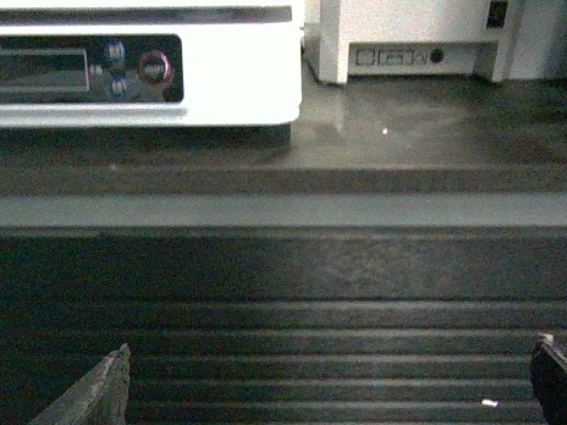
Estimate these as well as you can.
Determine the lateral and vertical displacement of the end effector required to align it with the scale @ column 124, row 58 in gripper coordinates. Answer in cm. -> 9.4 cm to the left, 2.7 cm up.
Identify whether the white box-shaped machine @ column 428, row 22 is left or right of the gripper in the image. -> Right.
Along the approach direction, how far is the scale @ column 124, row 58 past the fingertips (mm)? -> 203 mm.
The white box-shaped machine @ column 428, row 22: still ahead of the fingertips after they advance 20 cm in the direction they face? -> Yes.
